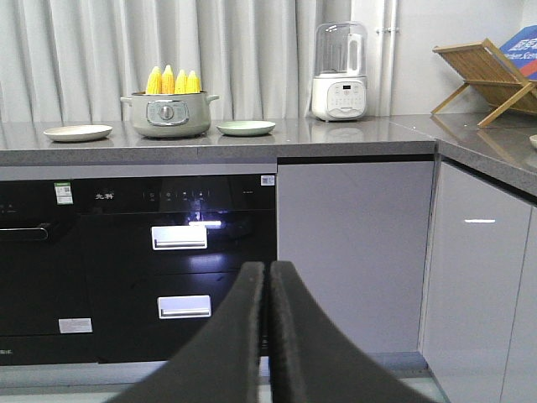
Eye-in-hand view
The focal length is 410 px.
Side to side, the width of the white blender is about 0.2 m.
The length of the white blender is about 0.4 m.
